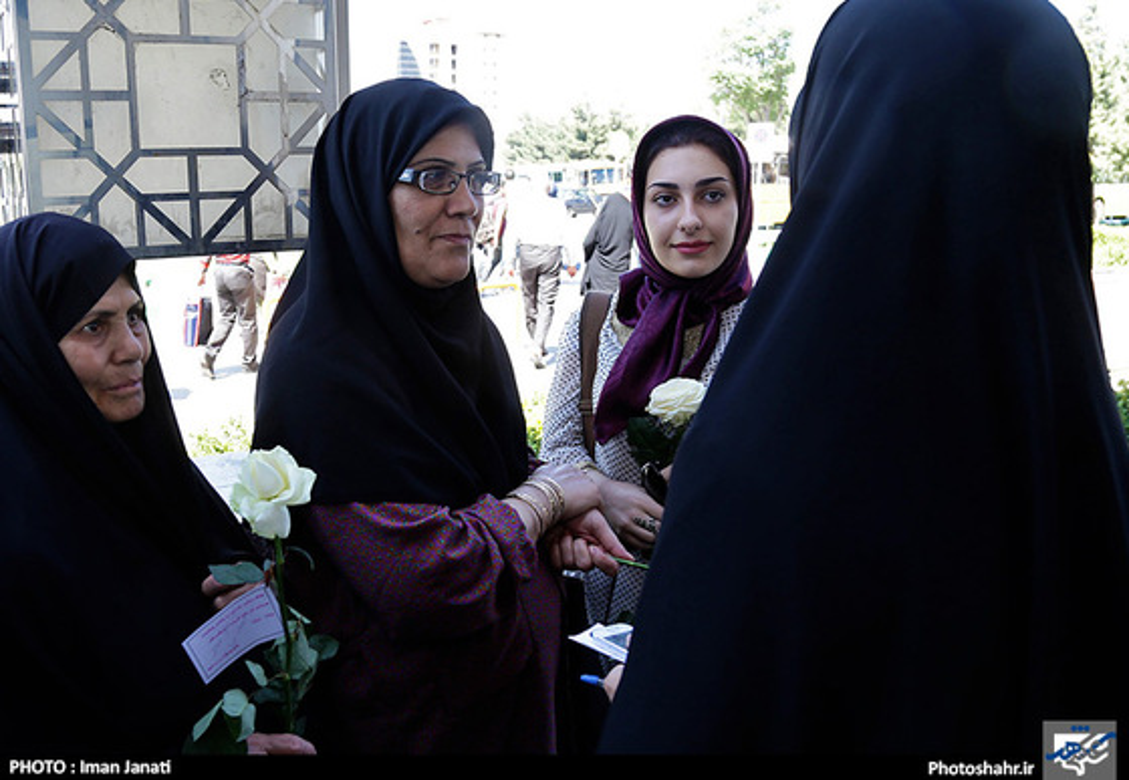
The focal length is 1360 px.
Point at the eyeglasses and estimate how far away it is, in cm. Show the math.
Location: (452, 180)
Endpoints: (400, 178), (500, 184)
Span in the image = sqrt((500 - 400)**2 + (184 - 178)**2) = 100 px
Actual span ~ 12.1 cm
Distance from the camera = focal length * actual span / span in the image = 1360 * 12.1 / 100 = 164.6 cm
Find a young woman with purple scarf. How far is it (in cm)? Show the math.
Location: (658, 327)
Endpoints: (589, 617), (710, 121)
Span in the image = sqrt((710 - 589)**2 + (617 - 121)**2) = 511 px
Actual span ~ 71.3 cm
Distance from the camera = focal length * actual span / span in the image = 1360 * 71.3 / 511 = 189.8 cm
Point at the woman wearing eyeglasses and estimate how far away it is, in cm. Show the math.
Location: (418, 448)
Endpoints: (375, 91), (454, 750)
Span in the image = sqrt((454 - 375)**2 + (750 - 91)**2) = 664 px
Actual span ~ 76.8 cm
Distance from the camera = focal length * actual span / span in the image = 1360 * 76.8 / 664 = 157.3 cm
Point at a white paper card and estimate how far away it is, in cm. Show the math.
Location: (234, 631)
Endpoints: (194, 664), (275, 599)
Span in the image = sqrt((275 - 194)**2 + (664 - 599)**2) = 104 px
Actual span ~ 10.7 cm
Distance from the camera = focal length * actual span / span in the image = 1360 * 10.7 / 104 = 139.9 cm
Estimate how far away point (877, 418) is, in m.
1.005
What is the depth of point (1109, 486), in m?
1.024
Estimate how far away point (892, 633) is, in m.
1.008
